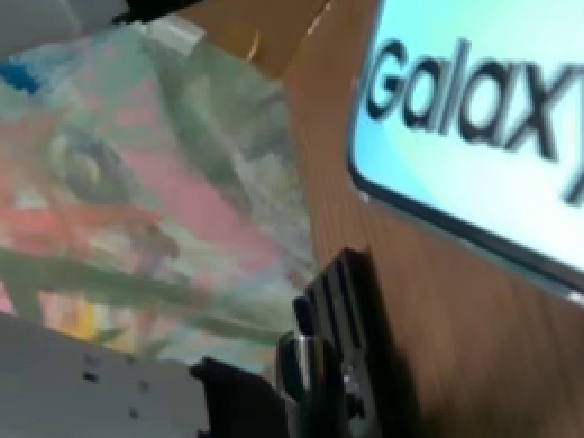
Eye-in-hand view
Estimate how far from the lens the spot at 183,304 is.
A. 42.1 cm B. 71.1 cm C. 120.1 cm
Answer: C
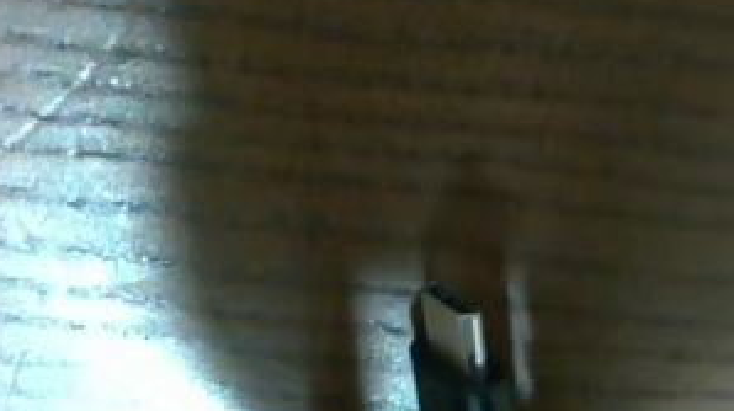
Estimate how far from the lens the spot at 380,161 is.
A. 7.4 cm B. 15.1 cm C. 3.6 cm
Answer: A
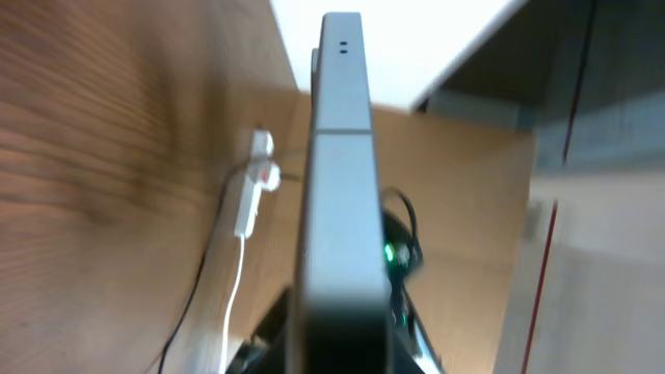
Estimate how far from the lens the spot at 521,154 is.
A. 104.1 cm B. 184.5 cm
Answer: A
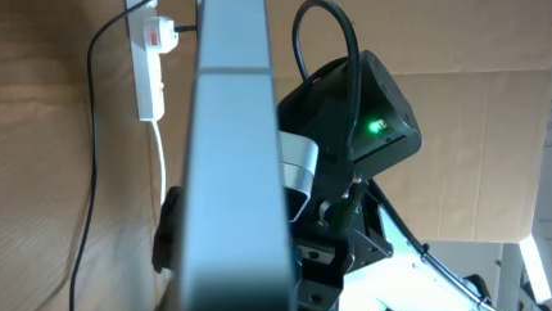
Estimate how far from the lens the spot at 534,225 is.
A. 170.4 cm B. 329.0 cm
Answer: B
